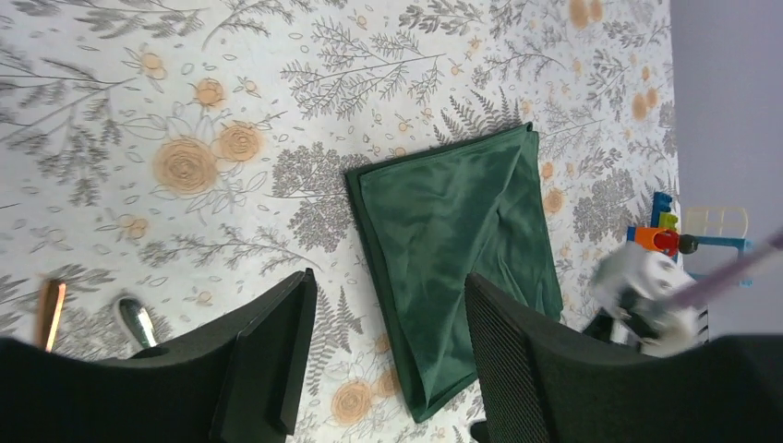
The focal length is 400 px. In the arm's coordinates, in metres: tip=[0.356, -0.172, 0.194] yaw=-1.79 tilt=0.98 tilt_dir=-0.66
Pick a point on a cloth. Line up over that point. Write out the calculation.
Cloth: at (447, 202)
Spot straight below the gripper: (261, 245)
Offset right in the image ≈ 0.176 m
Offset up in the image ≈ 0.036 m
Image right, in the arm's axes = (cos(yaw), sin(yaw)) = (cos(-1.79), sin(-1.79)) = (-0.217, -0.976)
Image up, in the arm's axes = (-sin(yaw), cos(yaw)) = (0.976, -0.217)
Move = offset right × image right + offset up × image up = 0.176 × (-0.217, -0.976) + 0.036 × (0.976, -0.217) = (-0.003, -0.180) m
New position = tip + move = (0.356, -0.172) + (-0.003, -0.180) = (0.353, -0.352) m
Distance to move = √((-0.003)² + (-0.180)²) = 0.180 m
Lined up before moving (within 0.02 m)? 0.180 ≥ 0.02, so no
